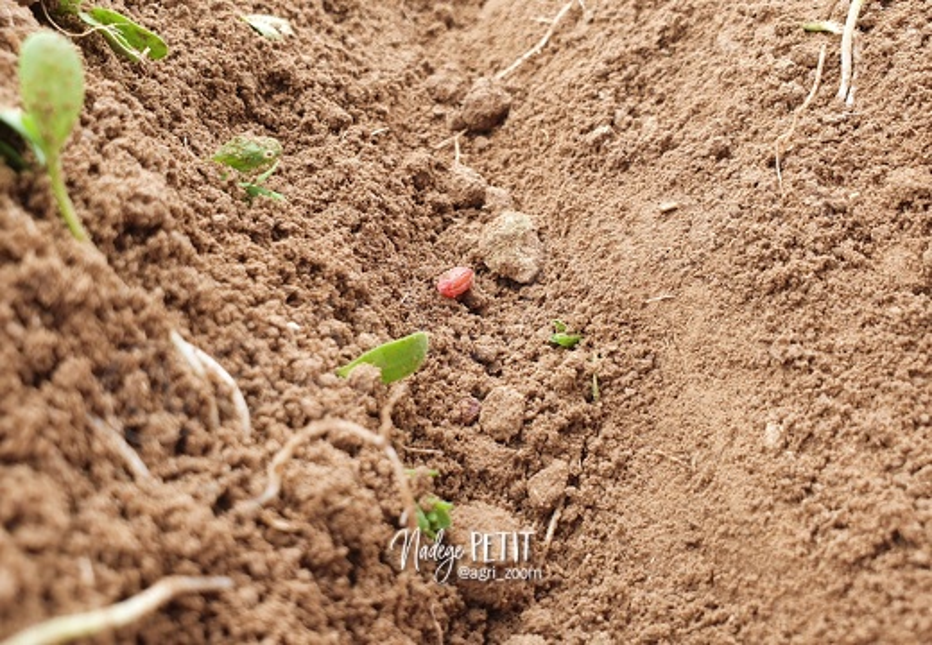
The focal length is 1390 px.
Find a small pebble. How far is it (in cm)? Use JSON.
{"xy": [511, 248], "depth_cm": 54.4}
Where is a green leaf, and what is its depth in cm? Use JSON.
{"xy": [49, 90], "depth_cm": 41.4}
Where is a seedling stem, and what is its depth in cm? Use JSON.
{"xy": [65, 199], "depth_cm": 41.9}
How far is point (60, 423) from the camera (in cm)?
38.1
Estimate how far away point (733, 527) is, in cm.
46.2
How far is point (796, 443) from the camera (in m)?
0.465
